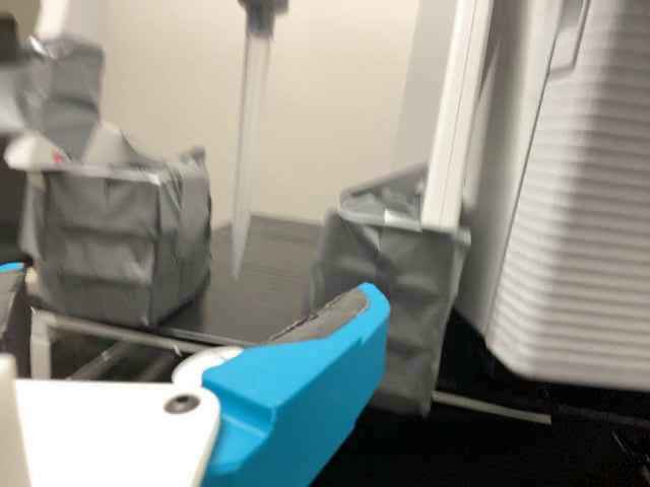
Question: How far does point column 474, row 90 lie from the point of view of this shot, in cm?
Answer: About 24 centimeters.

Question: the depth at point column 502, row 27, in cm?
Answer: About 28 centimeters.

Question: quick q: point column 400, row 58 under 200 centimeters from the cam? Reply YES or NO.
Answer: YES.

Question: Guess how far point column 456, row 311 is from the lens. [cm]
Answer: About 33 centimeters.

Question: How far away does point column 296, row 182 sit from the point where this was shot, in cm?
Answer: About 103 centimeters.

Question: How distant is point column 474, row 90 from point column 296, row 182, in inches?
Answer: About 32 inches.

